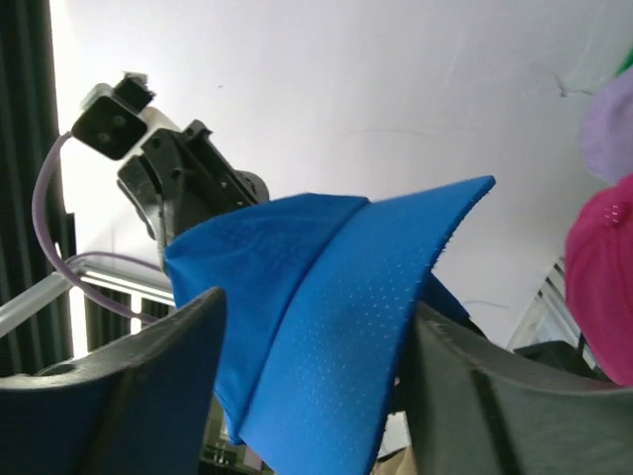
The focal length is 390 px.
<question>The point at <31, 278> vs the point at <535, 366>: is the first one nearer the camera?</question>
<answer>Nope</answer>
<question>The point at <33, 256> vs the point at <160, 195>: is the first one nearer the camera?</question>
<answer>Nope</answer>
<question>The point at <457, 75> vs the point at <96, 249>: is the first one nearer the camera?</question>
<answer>Yep</answer>
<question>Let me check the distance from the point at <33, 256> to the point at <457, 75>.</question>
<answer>250.8 centimeters or so.</answer>
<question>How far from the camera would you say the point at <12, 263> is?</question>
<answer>Somewhere near 215.1 centimeters.</answer>
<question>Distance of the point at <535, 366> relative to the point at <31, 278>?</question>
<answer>279.7 centimeters or so.</answer>
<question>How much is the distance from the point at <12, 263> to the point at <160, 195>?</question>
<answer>Approximately 248.7 centimeters.</answer>
